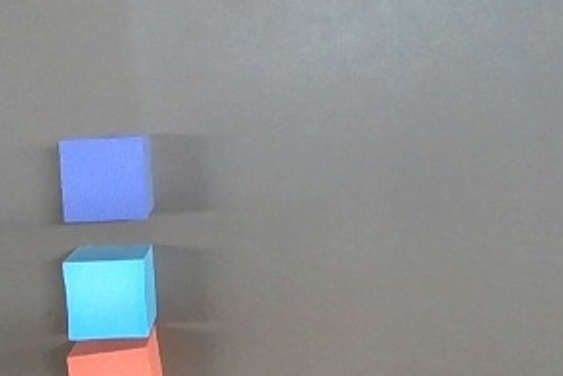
Would a 5 cm slot accommodate the blue block at (104, 173) widthwise? Return a boolean. false
How far would I have to move to get from the sky-blue block at (110, 281) to the orange block at (118, 373) in a straight line (cm)? 7.1 cm
